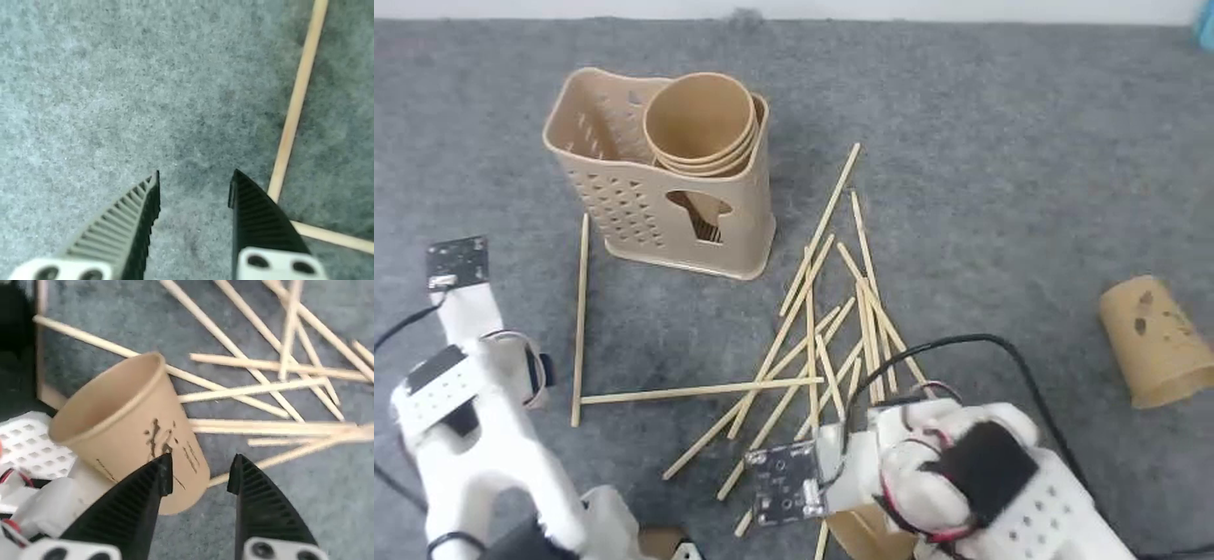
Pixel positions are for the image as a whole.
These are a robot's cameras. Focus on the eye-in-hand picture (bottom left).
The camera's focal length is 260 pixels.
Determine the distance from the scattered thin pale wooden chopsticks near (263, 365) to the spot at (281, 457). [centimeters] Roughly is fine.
9 centimeters

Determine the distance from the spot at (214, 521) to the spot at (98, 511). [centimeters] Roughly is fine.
18 centimeters

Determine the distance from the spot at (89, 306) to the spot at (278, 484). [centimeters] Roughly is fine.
22 centimeters

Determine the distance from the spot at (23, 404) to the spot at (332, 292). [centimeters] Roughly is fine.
24 centimeters

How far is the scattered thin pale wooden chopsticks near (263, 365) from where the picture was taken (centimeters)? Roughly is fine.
20 centimeters

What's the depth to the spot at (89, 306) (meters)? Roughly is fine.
0.17 meters

